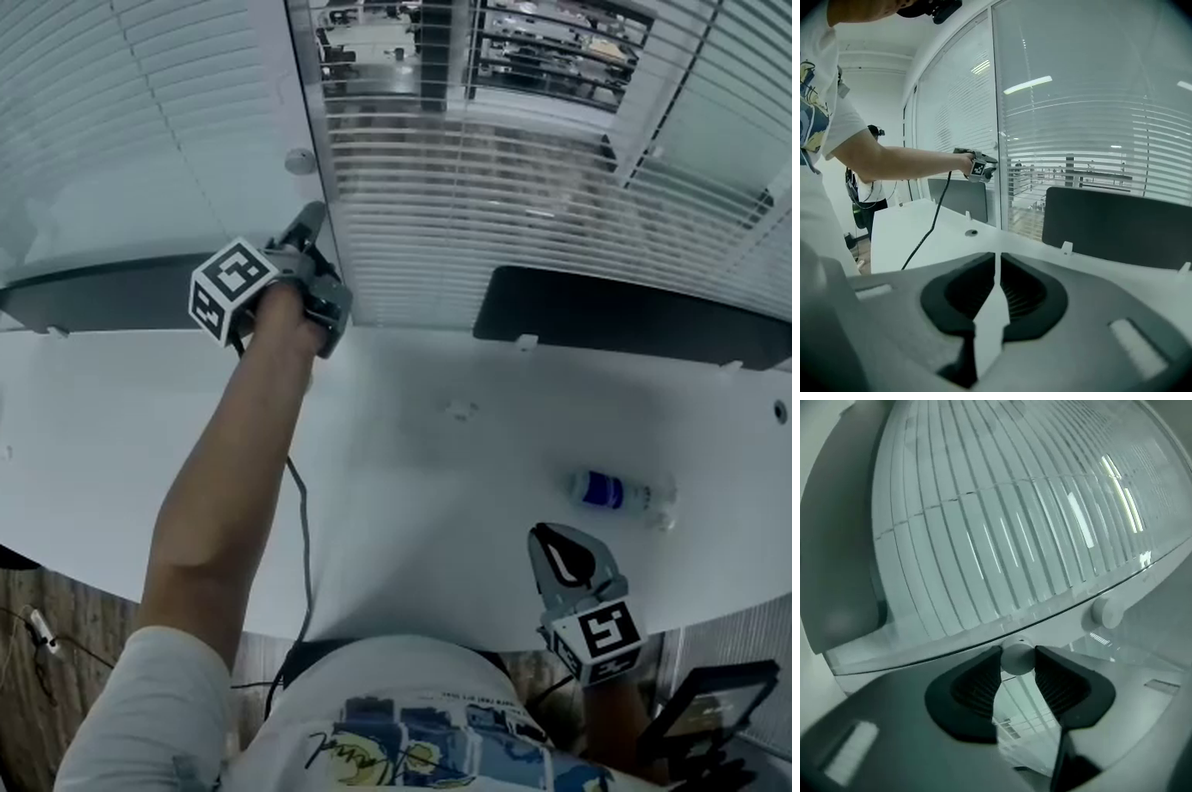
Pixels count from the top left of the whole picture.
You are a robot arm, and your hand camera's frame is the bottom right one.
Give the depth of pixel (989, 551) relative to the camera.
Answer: About 5 inches.
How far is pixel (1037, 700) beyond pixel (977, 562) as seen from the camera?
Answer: About 1 inch.
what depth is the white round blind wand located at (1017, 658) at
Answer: About 4 inches.
